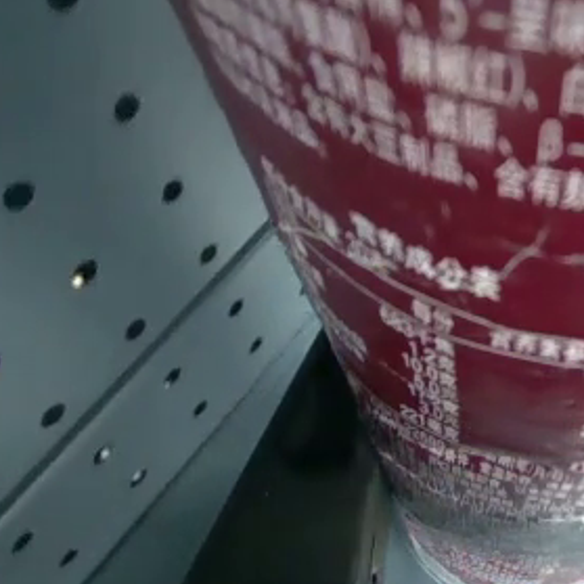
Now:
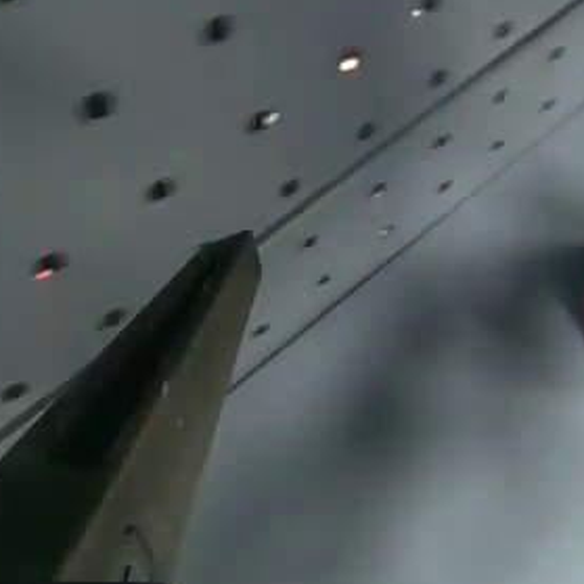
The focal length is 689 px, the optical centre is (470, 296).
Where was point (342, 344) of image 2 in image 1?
out of view
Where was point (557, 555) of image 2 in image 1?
out of view
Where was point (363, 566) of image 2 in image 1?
out of view
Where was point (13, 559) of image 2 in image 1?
on the gripper
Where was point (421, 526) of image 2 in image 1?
out of view
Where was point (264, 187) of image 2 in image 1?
out of view
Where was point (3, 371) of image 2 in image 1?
out of view
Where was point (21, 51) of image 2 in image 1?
out of view
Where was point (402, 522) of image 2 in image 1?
out of view
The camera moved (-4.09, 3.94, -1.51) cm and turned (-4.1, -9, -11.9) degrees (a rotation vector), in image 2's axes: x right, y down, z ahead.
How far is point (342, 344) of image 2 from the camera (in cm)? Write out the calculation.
Match in image 1: out of view, so can't triangulate
Depth ~ 21.4 cm
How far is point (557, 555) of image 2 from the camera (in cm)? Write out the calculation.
Match in image 1: out of view, so can't triangulate
Depth ~ 18.7 cm
